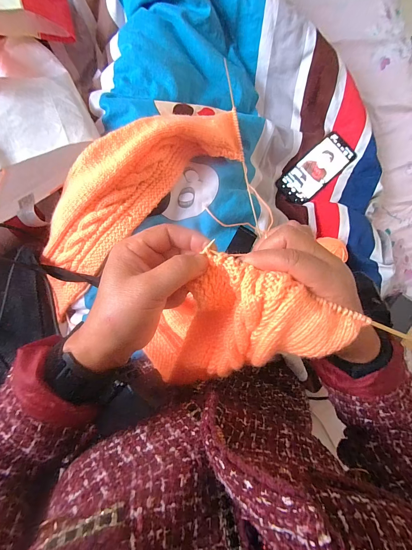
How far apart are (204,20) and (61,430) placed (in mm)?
592

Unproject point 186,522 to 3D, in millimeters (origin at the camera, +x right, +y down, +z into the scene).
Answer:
(-12, 153, 168)

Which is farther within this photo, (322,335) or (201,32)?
(201,32)

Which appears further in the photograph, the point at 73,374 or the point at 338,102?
the point at 338,102

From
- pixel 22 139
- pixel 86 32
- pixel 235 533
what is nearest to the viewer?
pixel 235 533

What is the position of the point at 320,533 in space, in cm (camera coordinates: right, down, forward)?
(5.2, 11.7, 12.4)

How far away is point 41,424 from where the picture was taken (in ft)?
0.710

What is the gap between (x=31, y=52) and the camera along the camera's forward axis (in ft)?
1.368

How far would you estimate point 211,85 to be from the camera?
18.29 inches

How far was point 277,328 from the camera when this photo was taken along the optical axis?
7.87 inches

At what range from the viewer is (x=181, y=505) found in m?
0.171

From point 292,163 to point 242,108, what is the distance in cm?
13.8

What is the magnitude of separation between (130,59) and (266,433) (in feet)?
1.741

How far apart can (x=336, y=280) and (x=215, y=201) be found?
0.251 m

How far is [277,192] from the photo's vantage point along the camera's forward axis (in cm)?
53.5

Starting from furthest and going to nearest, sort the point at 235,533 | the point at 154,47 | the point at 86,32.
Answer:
the point at 86,32 > the point at 154,47 > the point at 235,533

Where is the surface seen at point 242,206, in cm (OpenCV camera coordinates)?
(5.5, -10.5, 41.6)

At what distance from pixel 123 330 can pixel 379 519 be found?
195 mm

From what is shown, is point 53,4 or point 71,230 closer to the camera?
point 71,230

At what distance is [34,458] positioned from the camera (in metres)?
0.234

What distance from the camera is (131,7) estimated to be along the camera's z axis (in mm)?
425

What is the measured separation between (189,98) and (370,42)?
1.479 ft

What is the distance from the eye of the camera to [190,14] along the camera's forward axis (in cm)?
43.2
